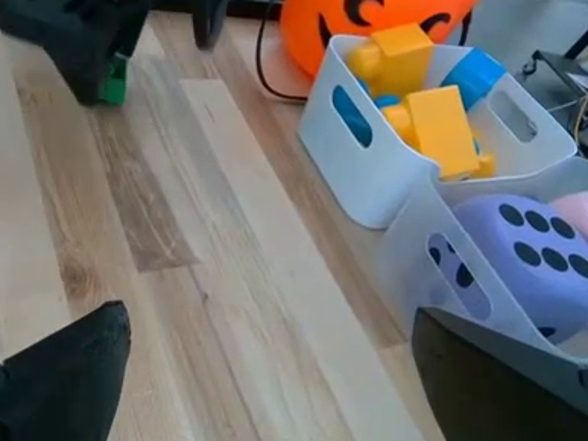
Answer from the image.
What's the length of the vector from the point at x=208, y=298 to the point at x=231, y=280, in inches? 0.9 inches
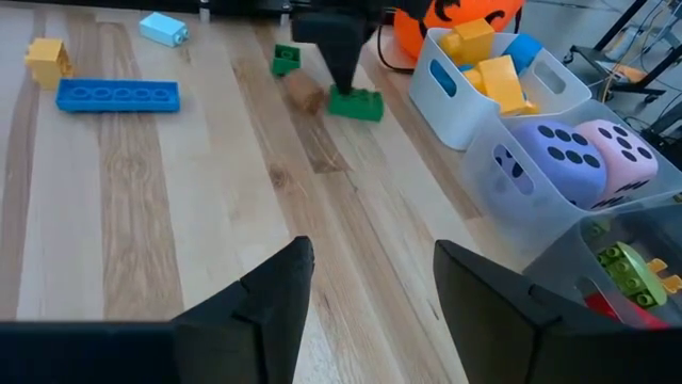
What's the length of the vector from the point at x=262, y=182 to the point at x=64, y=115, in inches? 7.2 inches
